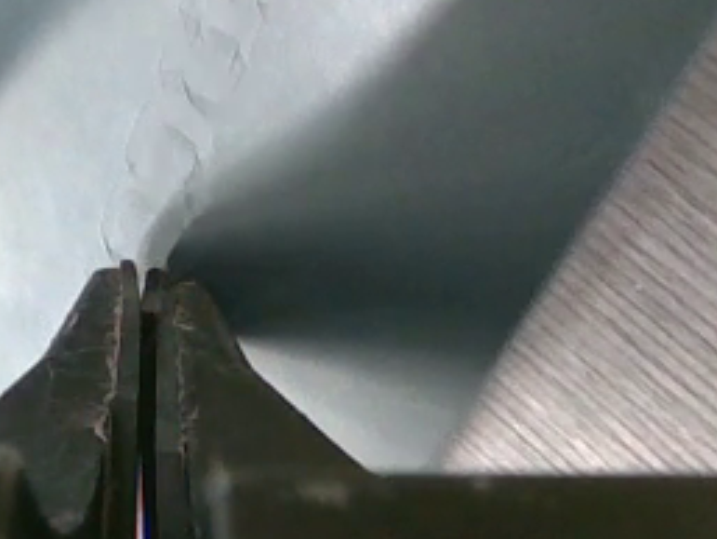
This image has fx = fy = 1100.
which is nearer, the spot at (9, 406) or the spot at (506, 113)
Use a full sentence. Between the spot at (506, 113) and the spot at (9, 406), the nearer to the camera turns out to be the spot at (9, 406).
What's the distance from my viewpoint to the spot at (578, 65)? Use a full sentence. From the lens, the spot at (578, 65) is about 5.2 in away.
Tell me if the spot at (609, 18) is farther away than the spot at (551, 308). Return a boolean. False
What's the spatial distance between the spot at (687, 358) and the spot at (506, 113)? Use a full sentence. The distance of the spot at (687, 358) from the spot at (506, 113) is about 1.7 in.
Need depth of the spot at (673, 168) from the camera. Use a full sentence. In camera coordinates, the spot at (673, 168) has a depth of 5.7 in.
